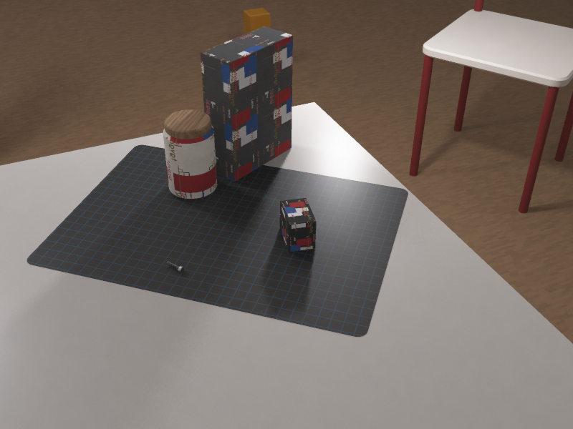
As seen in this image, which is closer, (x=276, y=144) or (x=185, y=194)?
(x=185, y=194)

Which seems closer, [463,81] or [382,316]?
[382,316]

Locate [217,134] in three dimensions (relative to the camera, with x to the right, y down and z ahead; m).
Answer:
(-0.114, -0.133, 1.150)

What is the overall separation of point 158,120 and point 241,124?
1.615 metres

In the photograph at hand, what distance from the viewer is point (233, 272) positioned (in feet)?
3.245

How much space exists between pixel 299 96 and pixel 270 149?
1673mm

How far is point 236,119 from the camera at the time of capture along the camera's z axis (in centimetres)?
111.8

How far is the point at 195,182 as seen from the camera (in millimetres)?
1110

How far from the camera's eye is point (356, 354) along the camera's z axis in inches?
34.04

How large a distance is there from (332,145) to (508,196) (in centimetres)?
118.1

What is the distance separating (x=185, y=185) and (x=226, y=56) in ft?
0.696

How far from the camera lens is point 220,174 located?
3.918ft

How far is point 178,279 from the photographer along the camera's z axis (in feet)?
3.198

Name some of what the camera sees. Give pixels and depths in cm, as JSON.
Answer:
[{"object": "box", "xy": [297, 224], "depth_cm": 100.0}]

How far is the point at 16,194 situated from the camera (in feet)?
3.758

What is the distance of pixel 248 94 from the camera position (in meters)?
1.116

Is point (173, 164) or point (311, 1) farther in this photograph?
point (311, 1)

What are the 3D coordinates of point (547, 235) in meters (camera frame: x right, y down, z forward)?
(0.786, 0.064, 2.104)
